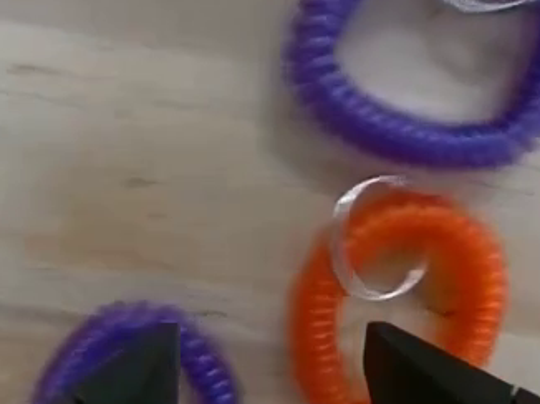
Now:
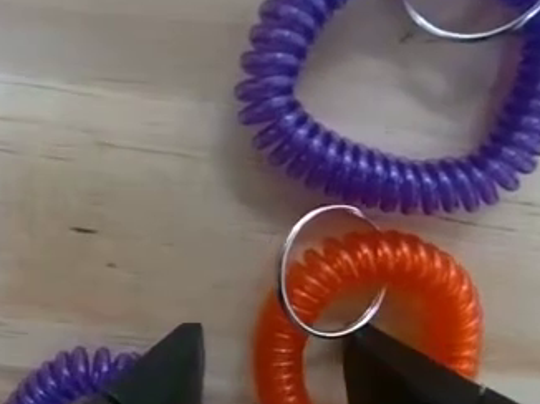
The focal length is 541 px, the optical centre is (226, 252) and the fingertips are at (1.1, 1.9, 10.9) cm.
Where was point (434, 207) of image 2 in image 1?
[460, 165]
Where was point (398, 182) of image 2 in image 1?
[427, 143]
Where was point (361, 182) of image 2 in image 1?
[394, 141]
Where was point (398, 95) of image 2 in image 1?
[428, 61]
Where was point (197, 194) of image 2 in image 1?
[242, 149]
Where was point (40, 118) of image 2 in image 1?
[103, 76]
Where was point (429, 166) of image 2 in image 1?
[456, 128]
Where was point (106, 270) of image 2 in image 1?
[156, 221]
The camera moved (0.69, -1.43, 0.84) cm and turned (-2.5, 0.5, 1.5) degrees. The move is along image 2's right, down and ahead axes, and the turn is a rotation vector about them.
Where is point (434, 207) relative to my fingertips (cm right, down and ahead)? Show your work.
In image 1: (460, 165)
Lens distortion: small
Without the rotation = (460, 165) rotated by (2.5, -0.5, -1.5) degrees = (454, 135)
Disparity in y = 135 − 207 = -72 px
Pixels from centre = 135 − 252 = -117 px
Depth = (focal length × move down − pixels from centre × move ahead) ÷ disparity = (541 × (-1.43) − (-117) × 0.84) ÷ (-72) = (-773.63 − (-98.28)) ÷ (-72) = -675.35 ÷ (-72) = 9.4 cm
Right of the camera = (x − centre x) × depth ÷ focal length = (434 − 226) × 9.4 ÷ 541 = 3.6 cm
Down from the camera = (y − centre y) × depth ÷ focal length = (207 − 252) × 9.4 ÷ 541 = -0.8 cm
From the fingertips = (right, down, depth) − fingertips = (3.6, -0.8, 9.4) − (1.1, 1.9, 10.9) = (2.5, -2.7, -1.5) cm
Between the fingers? no
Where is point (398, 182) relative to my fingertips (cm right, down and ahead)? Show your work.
In image 1: (427, 143)
Lens distortion: small
Without the rotation = (427, 143) rotated by (2.5, -0.5, -1.5) degrees = (420, 113)
Disparity in y = 113 − 182 = -69 px
Pixels from centre = 113 − 252 = -139 px
Depth = (focal length × move down − pixels from centre × move ahead) ÷ disparity = (541 × (-1.43) − (-139) × 0.84) ÷ (-69) = (-773.63 − (-116.76)) ÷ (-69) = -656.87 ÷ (-69) = 9.5 cm
Right of the camera = (x − centre x) × depth ÷ focal length = (398 − 226) × 9.5 ÷ 541 = 3.0 cm
Down from the camera = (y − centre y) × depth ÷ focal length = (182 − 252) × 9.5 ÷ 541 = -1.2 cm
From the fingertips = (right, down, depth) − fingertips = (3.0, -1.2, 9.5) − (1.1, 1.9, 10.9) = (1.9, -3.1, -1.4) cm
Between the fingers? no
